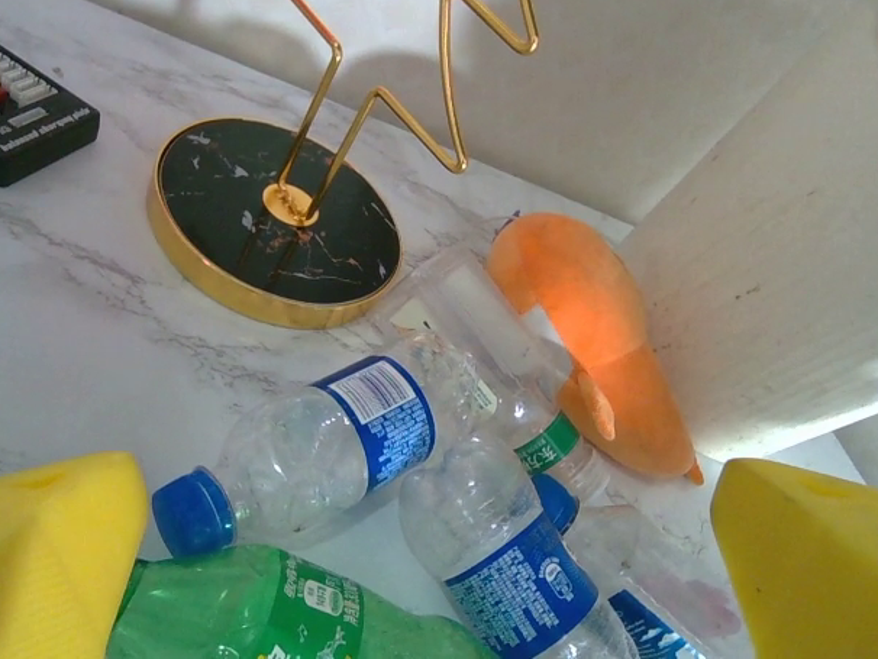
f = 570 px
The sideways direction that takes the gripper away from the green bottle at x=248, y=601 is right.
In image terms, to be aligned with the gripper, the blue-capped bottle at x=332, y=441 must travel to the right.
